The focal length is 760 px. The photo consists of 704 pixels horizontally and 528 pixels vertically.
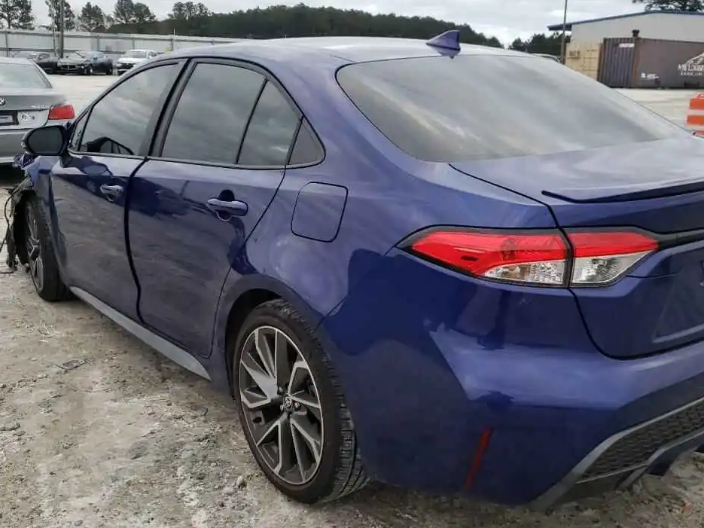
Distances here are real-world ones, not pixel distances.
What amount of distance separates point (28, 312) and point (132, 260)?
1701mm

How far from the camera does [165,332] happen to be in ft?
11.0

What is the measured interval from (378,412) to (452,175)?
0.72 meters

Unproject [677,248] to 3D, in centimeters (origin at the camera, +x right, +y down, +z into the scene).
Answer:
(87, -4, 202)

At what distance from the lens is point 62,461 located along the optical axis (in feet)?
9.96

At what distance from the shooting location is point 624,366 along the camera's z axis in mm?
1981

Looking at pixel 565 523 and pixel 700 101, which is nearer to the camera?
pixel 565 523

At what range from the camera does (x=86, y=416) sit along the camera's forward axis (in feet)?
11.2

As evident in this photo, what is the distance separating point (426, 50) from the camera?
121 inches

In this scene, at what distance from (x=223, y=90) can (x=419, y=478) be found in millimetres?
1762

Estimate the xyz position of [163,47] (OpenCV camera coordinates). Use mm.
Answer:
(-16751, -19223, 68652)

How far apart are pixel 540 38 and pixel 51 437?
264 ft

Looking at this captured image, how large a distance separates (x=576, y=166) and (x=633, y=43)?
149 ft

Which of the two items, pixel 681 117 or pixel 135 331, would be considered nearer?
pixel 135 331

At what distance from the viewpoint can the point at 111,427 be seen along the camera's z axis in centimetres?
331

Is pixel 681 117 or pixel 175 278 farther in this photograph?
pixel 681 117

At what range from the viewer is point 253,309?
2.69 metres

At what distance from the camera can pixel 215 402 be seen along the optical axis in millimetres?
3543

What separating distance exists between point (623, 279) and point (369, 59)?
1.36m

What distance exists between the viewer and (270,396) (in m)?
2.72

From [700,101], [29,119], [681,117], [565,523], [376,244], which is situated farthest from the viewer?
[681,117]

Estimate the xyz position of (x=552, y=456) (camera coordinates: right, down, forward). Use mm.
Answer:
(531, 509, 1986)

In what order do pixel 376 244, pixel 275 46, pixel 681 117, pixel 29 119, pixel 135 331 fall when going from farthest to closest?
pixel 681 117, pixel 29 119, pixel 135 331, pixel 275 46, pixel 376 244
